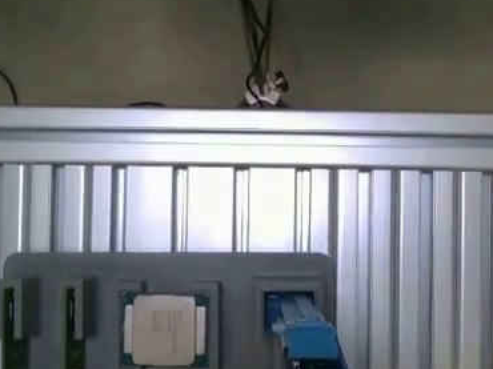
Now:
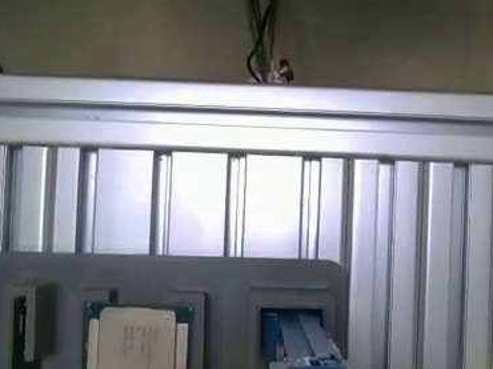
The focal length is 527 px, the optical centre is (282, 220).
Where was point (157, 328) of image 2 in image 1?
[180, 311]
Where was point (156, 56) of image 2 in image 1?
[158, 68]
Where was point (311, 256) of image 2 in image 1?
[304, 249]
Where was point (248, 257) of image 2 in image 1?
[252, 252]
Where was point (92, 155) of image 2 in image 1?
[121, 171]
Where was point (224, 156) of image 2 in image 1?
[231, 169]
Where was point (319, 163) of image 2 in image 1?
[309, 173]
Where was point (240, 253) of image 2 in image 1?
[246, 249]
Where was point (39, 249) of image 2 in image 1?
[80, 250]
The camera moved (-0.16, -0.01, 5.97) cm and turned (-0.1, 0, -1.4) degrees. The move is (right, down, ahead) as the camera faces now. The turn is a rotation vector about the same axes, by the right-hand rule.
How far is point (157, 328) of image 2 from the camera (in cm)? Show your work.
Same point in image 1: (180, 311)
Lens distortion: small
Without the rotation = (180, 311) rotated by (0.1, 0, 1.4) degrees = (178, 308)
Shift in x = 178 - 157 = 21 px
Pixels from centre = 178 - 282 = -104 px
Depth = (focal length × move right - pixels from centre × move ahead) / shift = (527 × (-0.16) - (-104) × 5.97) / 21 = (-84.32 - (-620.88)) / 21 = 536.56 / 21 = 25.6 cm
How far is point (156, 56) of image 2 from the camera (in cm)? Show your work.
Same point in image 1: (158, 68)
Lens distortion: small
Without the rotation = (158, 68) rotated by (0.1, 0, 1.4) degrees = (162, 64)
Shift in y = 64 - 56 = 8 px, too small to triangulate
Depth ≈ 113.4 cm
